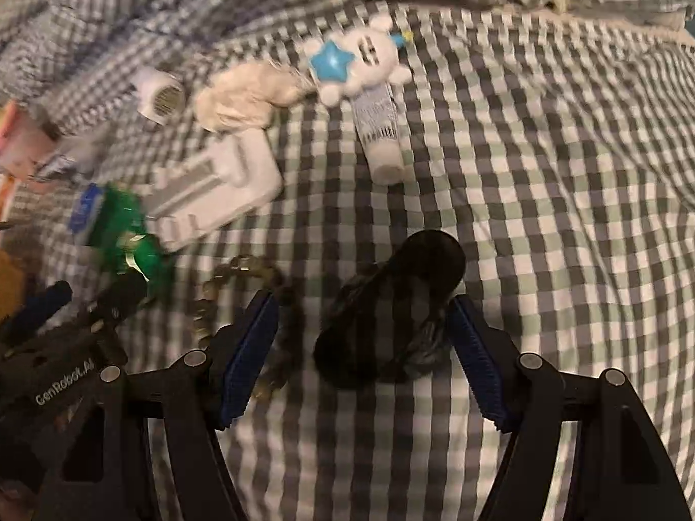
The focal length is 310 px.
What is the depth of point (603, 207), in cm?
14.7
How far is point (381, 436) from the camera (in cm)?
12.6
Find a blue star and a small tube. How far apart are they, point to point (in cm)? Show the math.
Blue star: pixel (331, 60), depth ≈ 18.5 cm
Small tube: pixel (374, 107), depth ≈ 20.1 cm
Difference across the image ≈ 3.9 cm
Depth difference = 20.1 − 18.5 = 1.6 cm
Total distance = √(difference across the image² + depth difference²) = √(3.9² + 1.6²) = 4.2 cm
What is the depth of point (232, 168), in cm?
18.9
